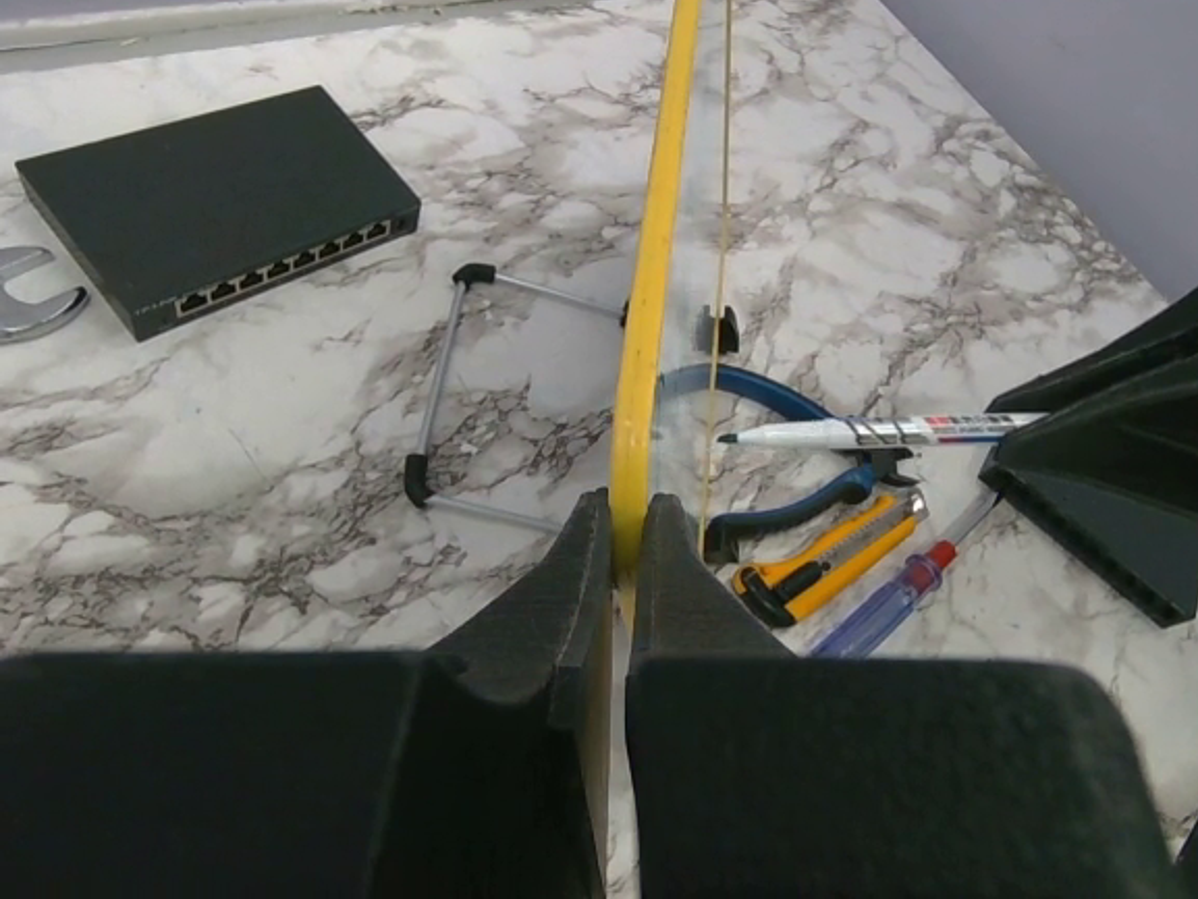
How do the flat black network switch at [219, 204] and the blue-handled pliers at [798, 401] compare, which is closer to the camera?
flat black network switch
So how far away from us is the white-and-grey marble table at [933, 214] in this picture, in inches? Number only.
26.5
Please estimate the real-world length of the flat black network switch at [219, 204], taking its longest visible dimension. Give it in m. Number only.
0.161
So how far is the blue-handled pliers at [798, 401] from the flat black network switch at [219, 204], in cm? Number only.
33.5
